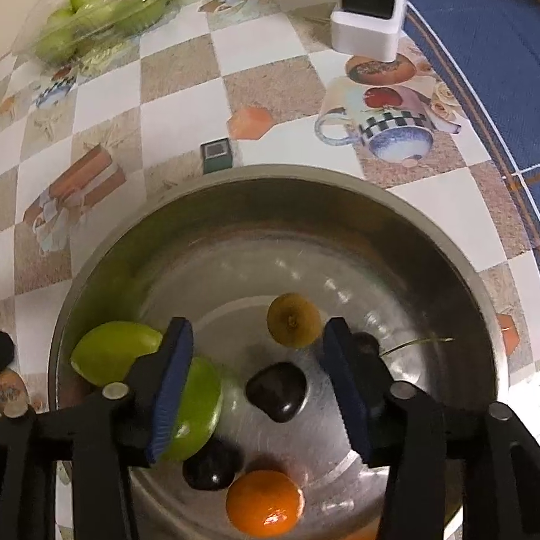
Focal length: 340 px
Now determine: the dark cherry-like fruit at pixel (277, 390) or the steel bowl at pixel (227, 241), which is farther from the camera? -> the steel bowl
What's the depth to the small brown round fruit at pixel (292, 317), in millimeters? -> 161 millimeters
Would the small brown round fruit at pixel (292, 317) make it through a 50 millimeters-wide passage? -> yes
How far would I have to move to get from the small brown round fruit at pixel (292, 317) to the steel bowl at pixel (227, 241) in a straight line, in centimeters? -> 6 centimeters
